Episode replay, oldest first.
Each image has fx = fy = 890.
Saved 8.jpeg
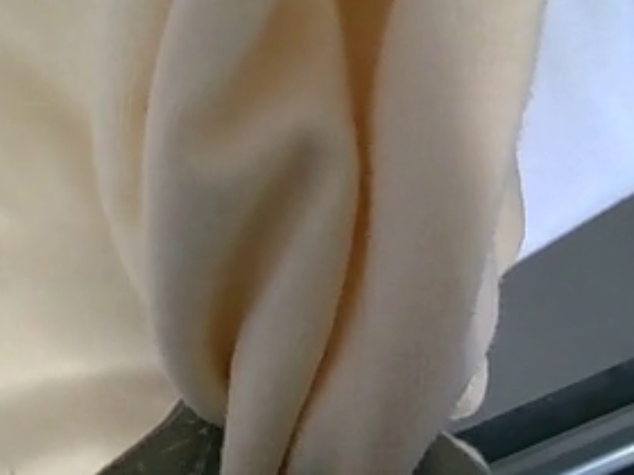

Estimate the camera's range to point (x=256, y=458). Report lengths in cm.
10.0
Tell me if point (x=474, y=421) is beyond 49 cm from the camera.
No
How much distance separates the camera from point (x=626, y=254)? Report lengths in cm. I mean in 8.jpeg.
29.7
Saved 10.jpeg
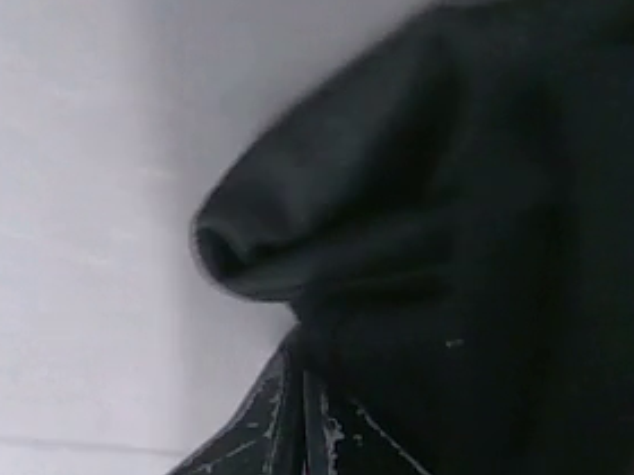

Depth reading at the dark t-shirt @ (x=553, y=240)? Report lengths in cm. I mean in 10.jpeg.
12.3
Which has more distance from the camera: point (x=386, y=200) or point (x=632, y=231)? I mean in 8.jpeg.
point (x=632, y=231)
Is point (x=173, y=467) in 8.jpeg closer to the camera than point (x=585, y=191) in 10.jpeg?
Yes
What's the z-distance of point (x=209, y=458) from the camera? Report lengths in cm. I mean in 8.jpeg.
9.6
